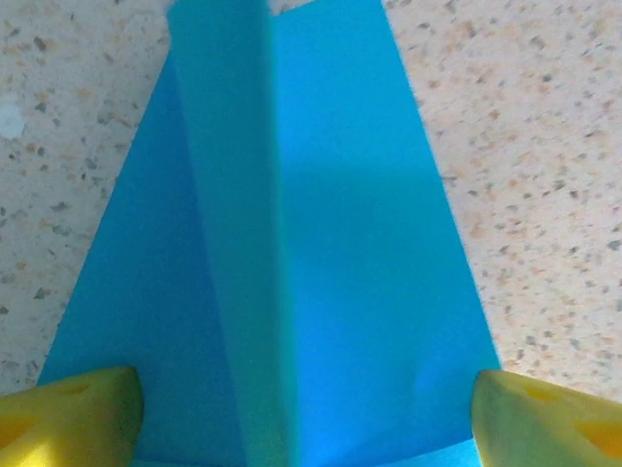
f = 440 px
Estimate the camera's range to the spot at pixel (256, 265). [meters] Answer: 0.112 m
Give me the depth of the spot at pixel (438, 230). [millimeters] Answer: 120 mm
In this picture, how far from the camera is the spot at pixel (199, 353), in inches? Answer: 4.4 in
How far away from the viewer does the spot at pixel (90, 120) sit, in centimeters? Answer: 10.3 cm
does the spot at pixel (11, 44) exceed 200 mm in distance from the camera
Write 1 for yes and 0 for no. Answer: 0
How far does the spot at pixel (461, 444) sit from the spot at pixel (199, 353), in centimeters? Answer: 7.5 cm
